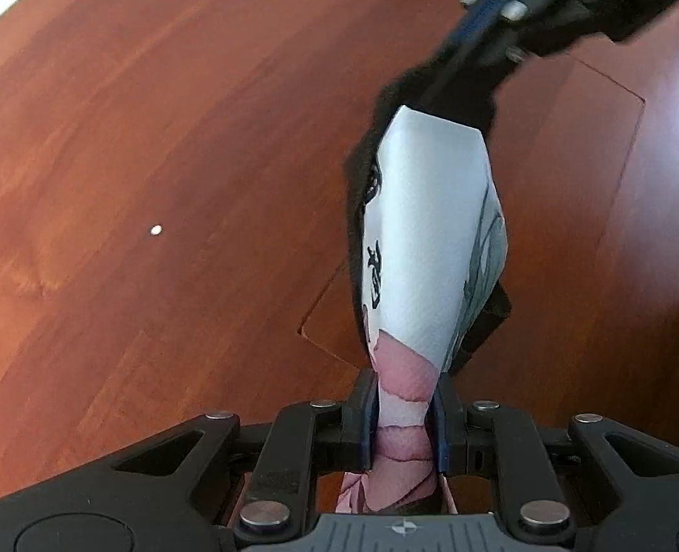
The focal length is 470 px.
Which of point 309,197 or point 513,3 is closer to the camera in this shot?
point 513,3

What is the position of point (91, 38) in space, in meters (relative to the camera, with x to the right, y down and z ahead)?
(-0.202, -0.182, 0.302)

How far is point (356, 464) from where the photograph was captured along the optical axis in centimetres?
9.9

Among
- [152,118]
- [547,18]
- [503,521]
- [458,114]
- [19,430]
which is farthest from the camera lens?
[152,118]

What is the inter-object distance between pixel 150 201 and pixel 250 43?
131 mm

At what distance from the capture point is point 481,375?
205 millimetres

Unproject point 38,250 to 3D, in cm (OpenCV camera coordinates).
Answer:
(-17.3, -1.4, 23.2)

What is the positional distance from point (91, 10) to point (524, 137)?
1.187ft

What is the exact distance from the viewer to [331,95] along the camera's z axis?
27.0 cm

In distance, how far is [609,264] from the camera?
22.5 cm

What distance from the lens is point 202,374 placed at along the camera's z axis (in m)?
0.21

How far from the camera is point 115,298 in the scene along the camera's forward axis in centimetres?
22.1

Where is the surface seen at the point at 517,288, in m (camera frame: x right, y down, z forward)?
(0.087, 0.006, 0.221)

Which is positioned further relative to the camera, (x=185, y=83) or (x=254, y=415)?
(x=185, y=83)

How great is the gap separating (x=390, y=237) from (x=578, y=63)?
0.26 m

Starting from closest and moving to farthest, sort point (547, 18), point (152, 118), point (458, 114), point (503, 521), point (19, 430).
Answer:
point (503, 521) → point (547, 18) → point (458, 114) → point (19, 430) → point (152, 118)

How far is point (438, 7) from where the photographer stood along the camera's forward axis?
0.31m

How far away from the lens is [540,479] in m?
0.07

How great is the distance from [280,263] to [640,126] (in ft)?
0.83

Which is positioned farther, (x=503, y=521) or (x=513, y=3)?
(x=513, y=3)

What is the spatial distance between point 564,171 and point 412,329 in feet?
0.60

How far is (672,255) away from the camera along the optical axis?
0.23 metres

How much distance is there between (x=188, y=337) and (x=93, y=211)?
0.10 metres
